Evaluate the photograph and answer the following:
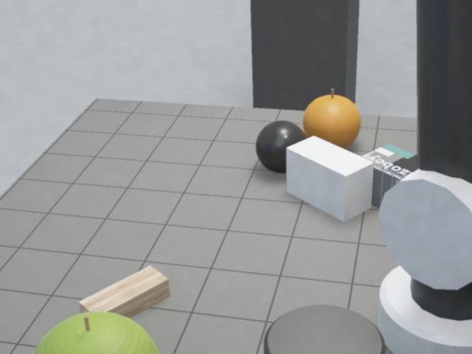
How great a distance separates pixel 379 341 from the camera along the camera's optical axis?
1.215 ft

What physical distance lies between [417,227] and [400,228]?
0.014 meters

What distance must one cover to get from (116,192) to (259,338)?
255 millimetres

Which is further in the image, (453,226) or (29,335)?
(29,335)

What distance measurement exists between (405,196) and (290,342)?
0.483 ft

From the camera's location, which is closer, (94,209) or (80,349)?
(80,349)

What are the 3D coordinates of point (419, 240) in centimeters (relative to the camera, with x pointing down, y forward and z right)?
(4.0, 48.1, 11.6)

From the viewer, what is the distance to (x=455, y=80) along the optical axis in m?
0.435

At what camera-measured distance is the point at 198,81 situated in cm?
286.0

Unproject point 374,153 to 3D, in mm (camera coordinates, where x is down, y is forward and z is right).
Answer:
(-22, 709, 129)

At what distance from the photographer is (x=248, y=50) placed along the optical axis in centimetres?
314.0

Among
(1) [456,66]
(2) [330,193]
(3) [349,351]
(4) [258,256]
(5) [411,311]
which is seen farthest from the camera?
(2) [330,193]

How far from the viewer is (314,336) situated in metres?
0.375

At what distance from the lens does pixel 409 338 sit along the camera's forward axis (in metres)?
0.507

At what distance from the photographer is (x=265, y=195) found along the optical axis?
0.730 meters

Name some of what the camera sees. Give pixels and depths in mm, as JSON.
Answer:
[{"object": "ball", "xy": [277, 144], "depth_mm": 734}]

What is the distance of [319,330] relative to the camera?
379 mm

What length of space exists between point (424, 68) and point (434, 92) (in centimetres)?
1.5
